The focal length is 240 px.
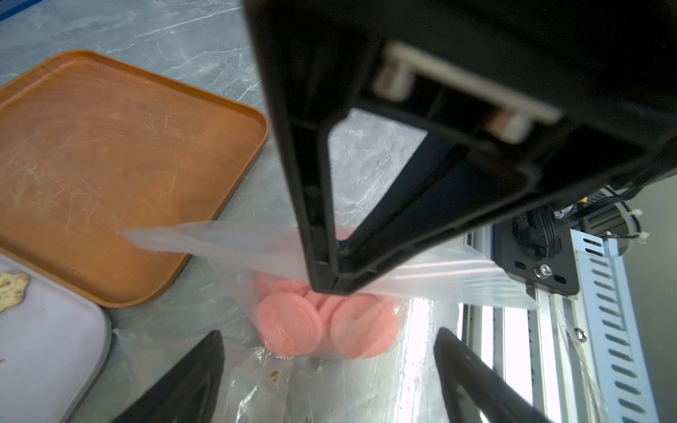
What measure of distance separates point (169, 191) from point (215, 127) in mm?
88

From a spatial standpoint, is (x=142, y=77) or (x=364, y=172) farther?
(x=142, y=77)

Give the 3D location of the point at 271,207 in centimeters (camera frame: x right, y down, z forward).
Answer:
(-6.0, 0.0, 23.8)

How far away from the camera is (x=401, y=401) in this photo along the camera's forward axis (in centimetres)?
17.2

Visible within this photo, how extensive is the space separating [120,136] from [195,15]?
0.26m

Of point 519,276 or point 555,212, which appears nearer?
point 519,276

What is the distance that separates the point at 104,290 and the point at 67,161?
0.15 metres

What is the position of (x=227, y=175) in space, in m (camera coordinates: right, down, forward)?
(-0.108, -0.031, 0.248)

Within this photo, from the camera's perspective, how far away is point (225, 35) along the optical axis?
0.37m

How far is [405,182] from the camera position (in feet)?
0.24

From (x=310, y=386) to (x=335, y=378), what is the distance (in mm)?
18

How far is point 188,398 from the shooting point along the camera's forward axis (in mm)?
70

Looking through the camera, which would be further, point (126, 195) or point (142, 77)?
point (142, 77)

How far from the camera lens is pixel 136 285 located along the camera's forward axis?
0.19 meters

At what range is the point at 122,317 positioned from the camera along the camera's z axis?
185 millimetres

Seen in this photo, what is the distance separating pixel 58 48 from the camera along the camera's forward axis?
33.4 centimetres

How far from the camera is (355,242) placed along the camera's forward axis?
0.08m

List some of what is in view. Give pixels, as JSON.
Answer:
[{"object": "ziploc bag", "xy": [439, 274]}, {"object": "plain pink cookies", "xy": [289, 324]}]
